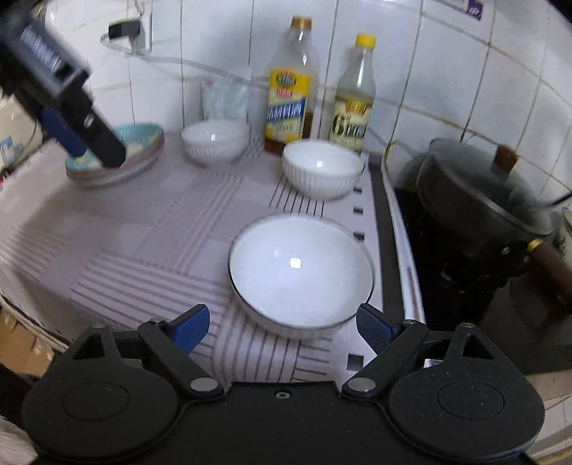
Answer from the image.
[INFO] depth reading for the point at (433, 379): 5.3 cm
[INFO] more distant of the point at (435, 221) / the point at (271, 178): The point at (271, 178)
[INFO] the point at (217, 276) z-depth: 25.6 cm
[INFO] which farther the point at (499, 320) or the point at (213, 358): The point at (499, 320)
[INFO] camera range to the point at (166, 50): 39.9 cm
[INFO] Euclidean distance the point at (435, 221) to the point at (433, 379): 33.6 cm
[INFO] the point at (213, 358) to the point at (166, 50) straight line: 56.6 cm
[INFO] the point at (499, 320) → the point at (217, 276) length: 40.8 cm
